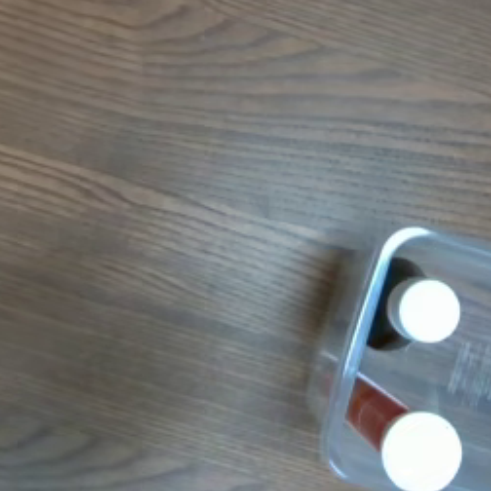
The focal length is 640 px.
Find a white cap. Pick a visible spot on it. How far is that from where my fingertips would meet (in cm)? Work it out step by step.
Where the fingertips would meet: at (200, 451), depth ≈ 9.5 cm
White cap: at (423, 451), depth ≈ 26.5 cm
Ahead = object depth − fingertip depth = 26.5 − 9.5 = 17.0 cm
Right of the fingertips ≈ 9.2 cm
Down from the fingertips ≈ 6.0 cm
Total distance = √(ahead² + right² + down²) = √(17.0² + 9.2² + 6.0²) = 20.2 cm
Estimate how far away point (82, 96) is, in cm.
40.5
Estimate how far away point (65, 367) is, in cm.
39.6
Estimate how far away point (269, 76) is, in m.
0.413
